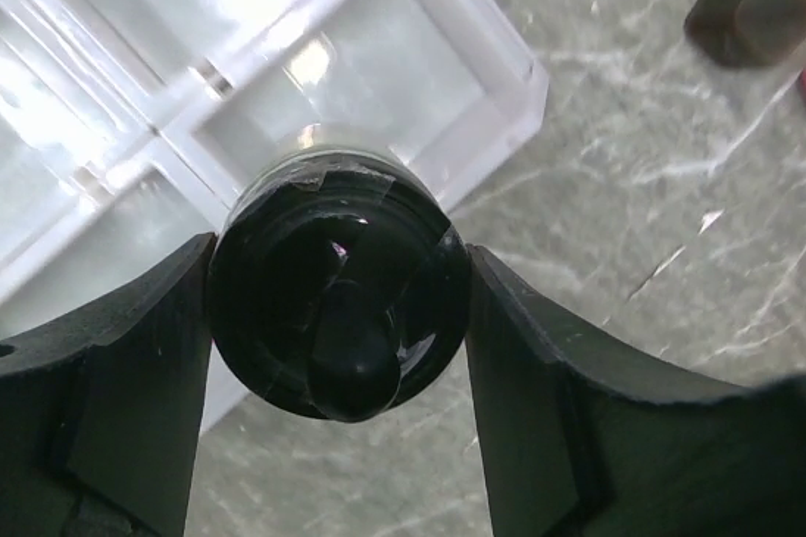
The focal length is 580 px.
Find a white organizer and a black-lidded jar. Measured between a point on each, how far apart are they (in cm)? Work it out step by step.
White organizer: pixel (136, 6), depth ~ 31.3 cm
Black-lidded jar: pixel (339, 294), depth ~ 12.1 cm
Gap in the image plane ~ 17.2 cm
Depth gap = 31.3 - 12.1 = 19.2 cm
Total distance = sqrt(gap in the image plane**2 + depth gap**2) = sqrt(17.2**2 + 19.2**2) = 25.8 cm
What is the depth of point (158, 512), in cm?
9.9
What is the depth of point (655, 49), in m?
0.384
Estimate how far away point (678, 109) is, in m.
0.395
